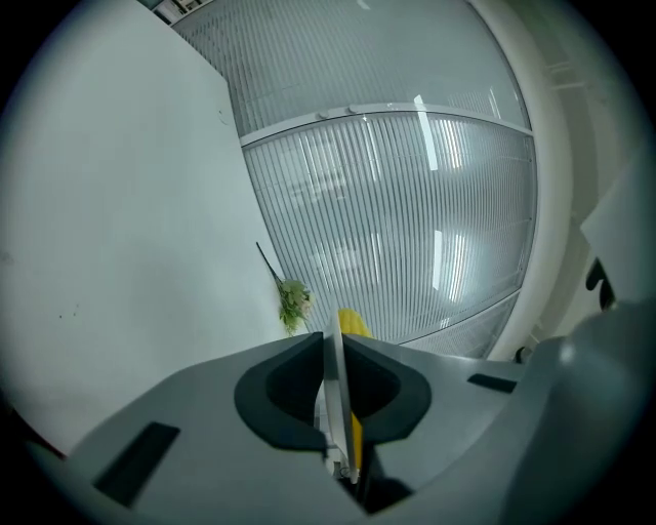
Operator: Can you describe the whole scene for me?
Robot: A fisheye view looks past a grey gripper with dark jaws toward a plain white surface and a ribbed, shiny panel. Something thin and pale is between the jaws, with something yellow beside it. A dark-stemmed sprig with green leaves and pale flowers lies near the edge of the white surface.
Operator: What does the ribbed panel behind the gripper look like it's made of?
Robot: Ribbed glass or clear plastic
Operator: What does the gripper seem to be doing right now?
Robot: It seems to be holding a thin, flat object between its jaws.
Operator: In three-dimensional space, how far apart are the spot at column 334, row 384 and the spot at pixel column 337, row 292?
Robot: That's roughly 555 millimetres.
